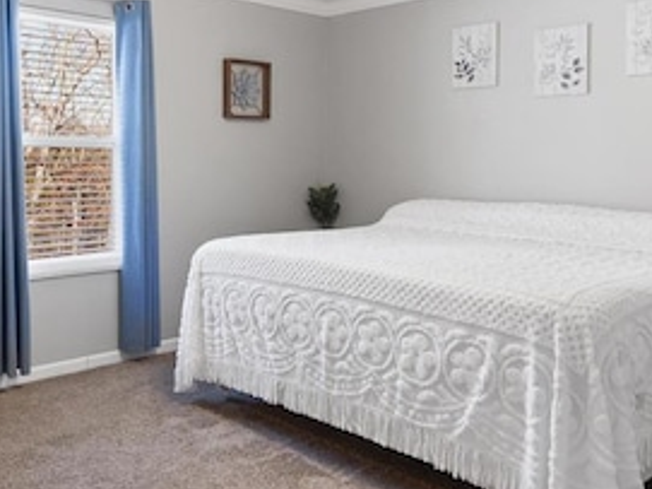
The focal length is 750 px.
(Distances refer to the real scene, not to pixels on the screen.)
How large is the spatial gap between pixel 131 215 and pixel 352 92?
1956 millimetres

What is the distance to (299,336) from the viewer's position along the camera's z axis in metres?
3.19

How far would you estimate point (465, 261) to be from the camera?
3.20 metres

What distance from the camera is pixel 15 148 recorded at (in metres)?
3.56

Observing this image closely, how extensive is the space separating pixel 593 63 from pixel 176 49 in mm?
2340

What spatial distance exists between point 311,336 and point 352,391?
0.28 m

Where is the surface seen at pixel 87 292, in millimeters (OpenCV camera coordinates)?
(-1353, 275, 4111)

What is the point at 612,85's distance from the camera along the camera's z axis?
423 centimetres

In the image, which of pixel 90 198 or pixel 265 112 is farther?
pixel 265 112

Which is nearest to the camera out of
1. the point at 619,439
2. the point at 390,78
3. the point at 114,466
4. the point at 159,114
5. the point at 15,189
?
the point at 619,439

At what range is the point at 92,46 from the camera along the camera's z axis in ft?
13.3

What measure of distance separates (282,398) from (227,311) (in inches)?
19.2

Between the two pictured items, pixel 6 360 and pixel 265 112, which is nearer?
pixel 6 360

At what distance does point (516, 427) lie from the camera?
2.54m

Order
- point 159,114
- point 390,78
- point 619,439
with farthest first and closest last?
1. point 390,78
2. point 159,114
3. point 619,439

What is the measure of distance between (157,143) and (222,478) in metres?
2.12

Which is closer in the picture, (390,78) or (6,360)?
(6,360)

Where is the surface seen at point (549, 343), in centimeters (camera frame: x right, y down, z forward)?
(64, 28, 244)

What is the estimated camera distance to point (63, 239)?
13.3 ft

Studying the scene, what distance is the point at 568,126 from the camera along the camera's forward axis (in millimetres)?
4409

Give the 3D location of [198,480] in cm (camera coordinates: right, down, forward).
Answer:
(-49, 88, 288)

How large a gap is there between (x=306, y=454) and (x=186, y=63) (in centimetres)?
246

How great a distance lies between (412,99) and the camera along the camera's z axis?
5017 millimetres
